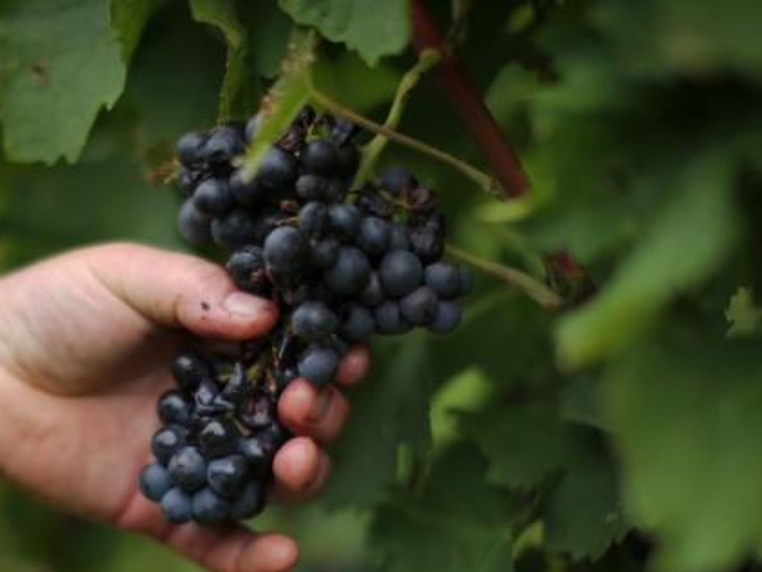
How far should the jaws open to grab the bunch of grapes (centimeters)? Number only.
8.6
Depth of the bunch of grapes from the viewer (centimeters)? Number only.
57.4
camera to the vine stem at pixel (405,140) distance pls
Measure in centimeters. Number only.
56.2
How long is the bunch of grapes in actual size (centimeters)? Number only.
12.7
